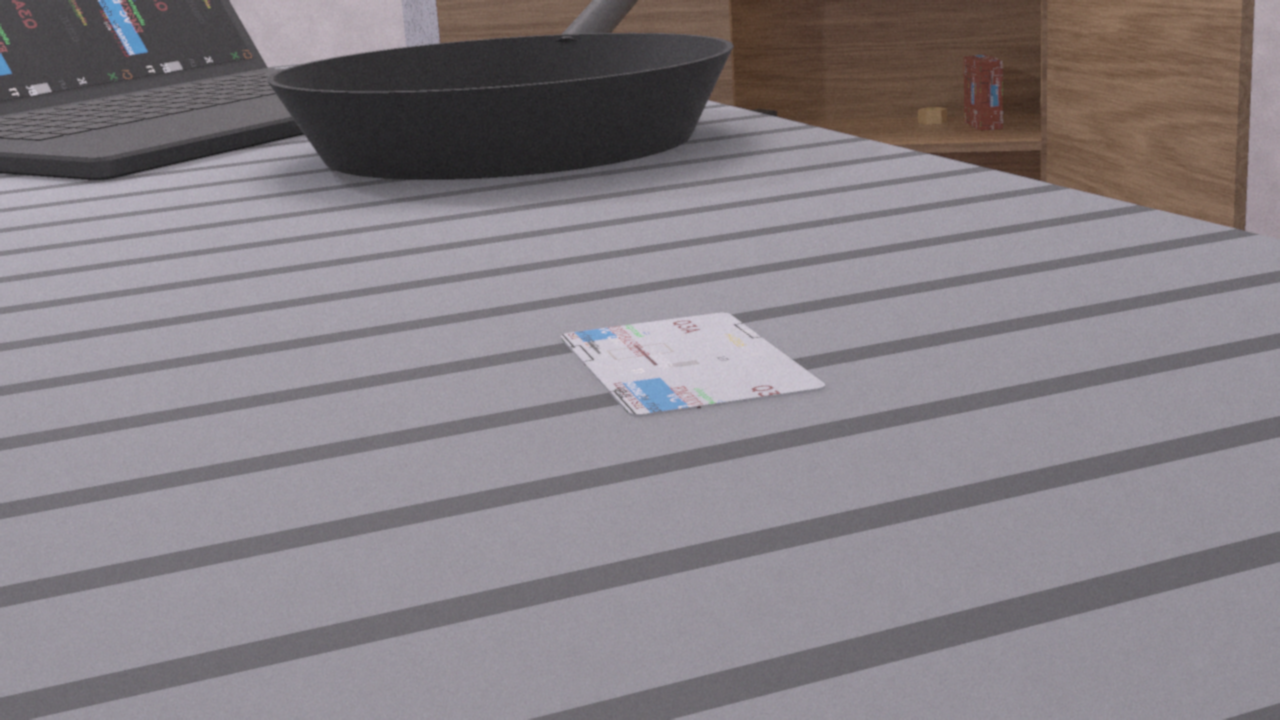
Input: Need the farther of point [138, 498] and the pan at [506, 114] from the camera.
Output: the pan at [506, 114]
Input: What is the depth value of the card at [687, 364]?
Output: about 468 millimeters
Input: What's the depth of the laptop at [129, 87] in this frame?
Output: about 1124 millimeters
Input: Compute the norm of the vector from the pan at [506, 114] to the laptop at [129, 87].
Output: about 469 millimeters
Input: In terms of distance from the camera, by what margin does point [627, 59] exceed point [518, 230]?
Output: about 286 millimeters
Input: How far is point [11, 49] from where the picture was taken?
Output: about 1069 millimeters
